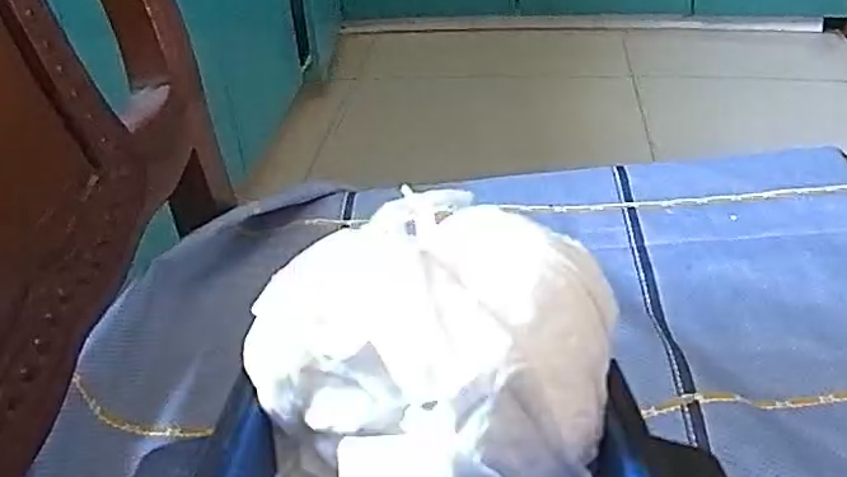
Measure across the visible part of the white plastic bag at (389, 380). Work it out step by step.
True span ≈ 4.7 cm
Edges: (255, 384), (606, 376)
Apparent span = √((606 − 255)² + (384 − 376)²) = 351 px
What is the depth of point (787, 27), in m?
1.777
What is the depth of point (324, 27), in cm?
167.4
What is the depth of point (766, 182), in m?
0.437
